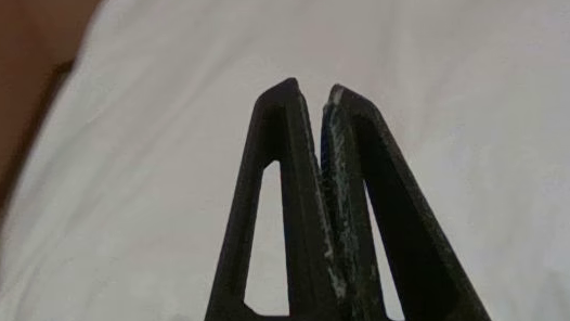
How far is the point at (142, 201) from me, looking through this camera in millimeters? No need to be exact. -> 638 millimeters, roughly.
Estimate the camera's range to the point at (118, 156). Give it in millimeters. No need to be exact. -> The camera is 720 millimeters from the point at (118, 156).
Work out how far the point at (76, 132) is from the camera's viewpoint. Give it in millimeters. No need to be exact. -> It's about 831 millimeters away.
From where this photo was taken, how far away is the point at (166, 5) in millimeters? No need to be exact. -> 1085 millimeters from the camera.
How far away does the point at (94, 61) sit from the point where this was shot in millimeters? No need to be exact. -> The point at (94, 61) sits about 978 millimeters away.
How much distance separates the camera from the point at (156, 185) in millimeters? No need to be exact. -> Around 650 millimeters.
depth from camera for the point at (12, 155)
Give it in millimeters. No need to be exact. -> The depth is 2139 millimeters.
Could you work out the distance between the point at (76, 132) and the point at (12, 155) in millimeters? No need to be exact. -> They're about 1437 millimeters apart.
